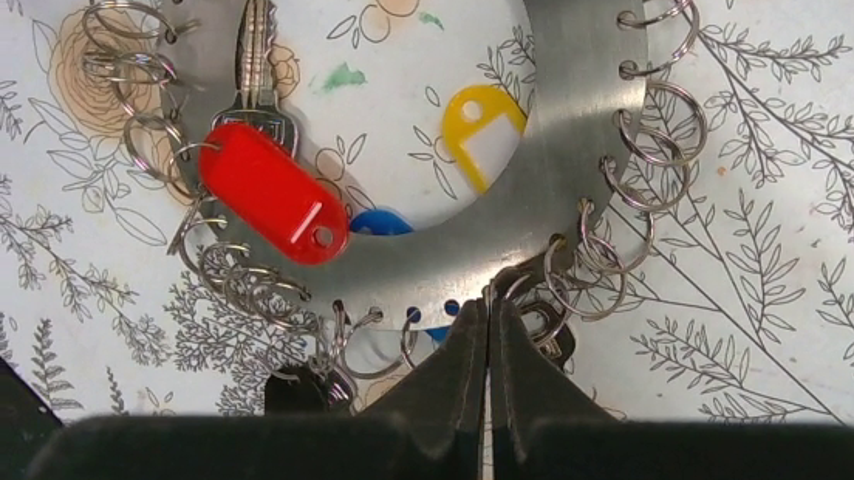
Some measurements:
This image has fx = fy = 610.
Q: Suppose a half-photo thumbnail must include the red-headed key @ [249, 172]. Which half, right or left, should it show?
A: left
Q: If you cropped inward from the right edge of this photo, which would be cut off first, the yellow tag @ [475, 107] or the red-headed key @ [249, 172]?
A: the yellow tag
